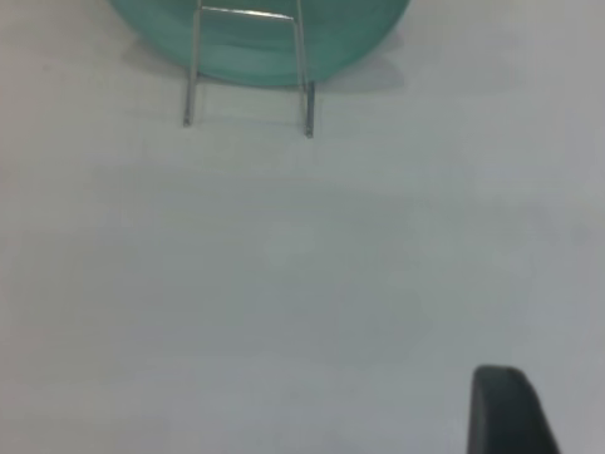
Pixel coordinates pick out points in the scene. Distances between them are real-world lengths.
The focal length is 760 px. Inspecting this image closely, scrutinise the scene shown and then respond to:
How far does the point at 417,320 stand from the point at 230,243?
4.97 inches

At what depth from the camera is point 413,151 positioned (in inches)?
20.94

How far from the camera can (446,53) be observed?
581 millimetres

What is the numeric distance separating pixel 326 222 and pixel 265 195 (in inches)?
1.78

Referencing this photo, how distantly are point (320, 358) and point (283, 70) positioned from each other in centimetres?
21.2

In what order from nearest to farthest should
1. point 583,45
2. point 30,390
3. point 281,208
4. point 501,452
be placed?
point 501,452
point 30,390
point 281,208
point 583,45

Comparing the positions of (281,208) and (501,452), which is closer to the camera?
(501,452)

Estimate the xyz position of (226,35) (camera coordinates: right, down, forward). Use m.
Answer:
(-0.053, -0.134, 0.536)

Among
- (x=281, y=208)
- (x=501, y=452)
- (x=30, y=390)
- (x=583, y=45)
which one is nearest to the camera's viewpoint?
(x=501, y=452)

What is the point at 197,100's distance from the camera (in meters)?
0.543

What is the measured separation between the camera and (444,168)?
0.526 m

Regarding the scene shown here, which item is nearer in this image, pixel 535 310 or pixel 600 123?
pixel 535 310

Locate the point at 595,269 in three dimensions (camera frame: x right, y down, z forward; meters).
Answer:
(0.189, 0.027, 0.491)

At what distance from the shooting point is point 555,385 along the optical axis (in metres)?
0.449

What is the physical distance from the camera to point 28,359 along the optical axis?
0.438 meters

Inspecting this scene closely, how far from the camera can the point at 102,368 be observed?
0.438 meters

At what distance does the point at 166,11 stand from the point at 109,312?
0.206m

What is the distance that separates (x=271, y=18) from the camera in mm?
533

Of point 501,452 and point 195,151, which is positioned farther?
point 195,151

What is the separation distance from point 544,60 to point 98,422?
41.1 centimetres

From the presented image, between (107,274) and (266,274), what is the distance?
3.81 inches

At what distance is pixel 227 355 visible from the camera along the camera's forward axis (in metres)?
0.446

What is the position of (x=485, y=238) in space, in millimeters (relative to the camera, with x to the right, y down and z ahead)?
(120, 8, 498)
